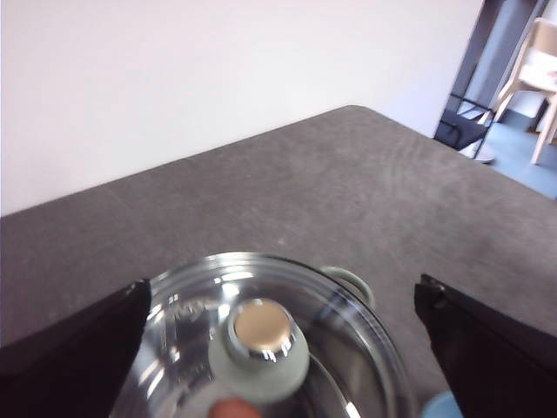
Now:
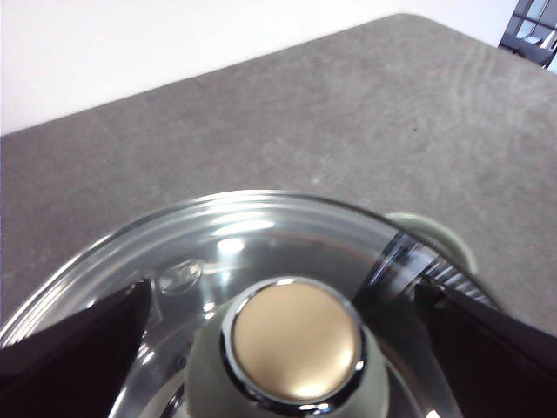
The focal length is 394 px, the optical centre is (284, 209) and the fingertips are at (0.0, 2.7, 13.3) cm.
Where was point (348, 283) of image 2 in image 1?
[302, 314]
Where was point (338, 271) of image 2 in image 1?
[292, 304]
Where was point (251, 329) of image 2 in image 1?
[243, 321]
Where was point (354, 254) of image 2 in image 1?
[303, 294]
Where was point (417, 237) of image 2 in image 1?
[338, 283]
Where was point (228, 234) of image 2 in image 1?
[224, 281]
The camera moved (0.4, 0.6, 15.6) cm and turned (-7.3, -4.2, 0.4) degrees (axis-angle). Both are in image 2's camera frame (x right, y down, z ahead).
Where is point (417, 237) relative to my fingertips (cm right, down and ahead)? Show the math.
Same point in image 1: (338, 283)
Lens distortion: small
Corrected for the turn = (338, 283) rotated by (7.3, 4.2, -0.4) degrees = (367, 232)
Disparity in x = 367 - 417 = -50 px
Pixels from centre = 367 - 284 = 83 px
Depth = (focal length · move right - pixels from centre · move ahead) / disparity = (394 · 0.4 - 83 · 15.6) / (-50) = (157.6 - 1294.8) / (-50) = -1137.2 / (-50) = 22.7 cm
Right of the camera = (x - centre x) · depth / focal length = (417 - 284) · 22.7 / 394 = 7.7 cm
Down from the camera = (y - centre y) · depth / focal length = (237 - 209) · 22.7 / 394 = 1.6 cm
Offset = (right, down, depth) - fingertips = (7.7, 1.6, 22.7) - (0.0, 2.7, 13.3) = (7.7, -1.1, 9.4) cm
Is that point where the fingertips would close? no
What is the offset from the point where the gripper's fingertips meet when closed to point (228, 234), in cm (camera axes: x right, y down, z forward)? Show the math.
Same point in image 1: (224, 281)
Lens distortion: small
Corrected for the turn = (224, 281) rotated by (7.3, 4.2, -0.4) degrees = (254, 230)
Disparity in x = 254 - 228 = 26 px
Pixels from centre = 254 - 284 = -30 px
Depth = (focal length · move right - pixels from centre · move ahead) / disparity = (394 · 0.4 - (-30) · 15.6) / 26 = (157.6 - (-468)) / 26 = 625.6 / 26 = 24.1 cm
Right of the camera = (x - centre x) · depth / focal length = (228 - 284) · 24.1 / 394 = -3.4 cm
Down from the camera = (y - centre y) · depth / focal length = (234 - 209) · 24.1 / 394 = 1.5 cm
Offset = (right, down, depth) - fingertips = (-3.4, 1.5, 24.1) - (0.0, 2.7, 13.3) = (-3.4, -1.2, 10.8) cm
Is that point where the fingertips would close? no
